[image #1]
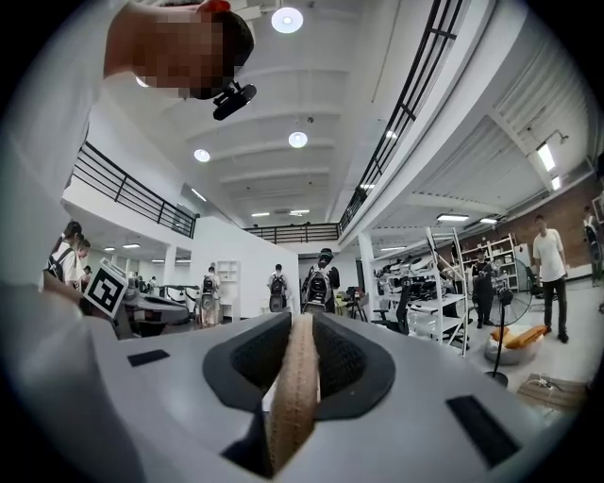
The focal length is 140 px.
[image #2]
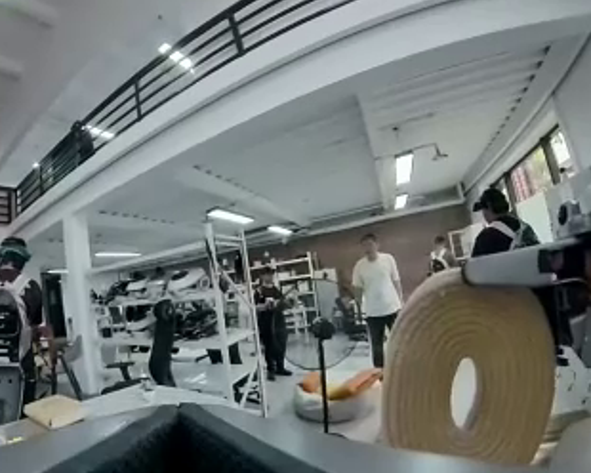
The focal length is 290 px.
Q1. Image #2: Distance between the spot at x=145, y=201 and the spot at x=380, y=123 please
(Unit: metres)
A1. The segment joining the spot at x=145, y=201 and the spot at x=380, y=123 has a length of 3.2 metres.

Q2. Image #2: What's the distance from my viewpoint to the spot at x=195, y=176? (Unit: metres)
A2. Seen from the camera, the spot at x=195, y=176 lies at a depth of 3.2 metres.

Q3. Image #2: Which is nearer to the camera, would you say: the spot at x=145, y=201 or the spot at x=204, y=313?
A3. Checking the spot at x=145, y=201 against the spot at x=204, y=313, the one with less depth is the spot at x=204, y=313.

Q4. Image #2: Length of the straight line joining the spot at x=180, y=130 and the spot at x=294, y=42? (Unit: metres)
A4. The Euclidean distance from the spot at x=180, y=130 to the spot at x=294, y=42 measures 1.1 metres.

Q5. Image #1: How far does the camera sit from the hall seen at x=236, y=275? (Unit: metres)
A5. The hall seen at x=236, y=275 appears at a camera distance of 4.1 metres.

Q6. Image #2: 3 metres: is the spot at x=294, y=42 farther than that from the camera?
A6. no

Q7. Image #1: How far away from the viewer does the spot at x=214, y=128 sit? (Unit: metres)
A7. The z-distance from the camera to the spot at x=214, y=128 is 3.7 metres.

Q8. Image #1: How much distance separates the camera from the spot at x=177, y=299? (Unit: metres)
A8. The camera is separated from the spot at x=177, y=299 by 3.0 metres.

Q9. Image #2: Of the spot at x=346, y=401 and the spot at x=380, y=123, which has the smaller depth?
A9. From the camera's viewpoint, the closer of the spot at x=346, y=401 and the spot at x=380, y=123 is the spot at x=346, y=401.

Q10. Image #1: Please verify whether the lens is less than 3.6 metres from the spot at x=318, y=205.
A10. no

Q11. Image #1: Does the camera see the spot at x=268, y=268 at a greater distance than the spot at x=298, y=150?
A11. no

